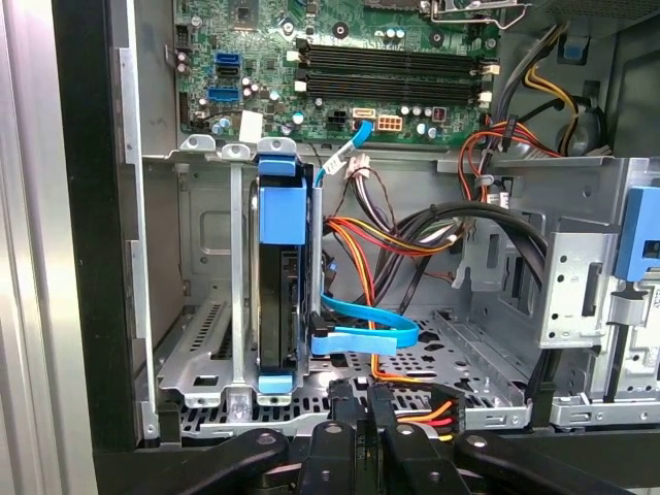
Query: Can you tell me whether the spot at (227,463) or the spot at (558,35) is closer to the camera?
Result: the spot at (227,463)
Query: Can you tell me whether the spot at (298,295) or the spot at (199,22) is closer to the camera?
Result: the spot at (298,295)
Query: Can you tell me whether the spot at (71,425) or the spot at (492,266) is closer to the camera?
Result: the spot at (492,266)
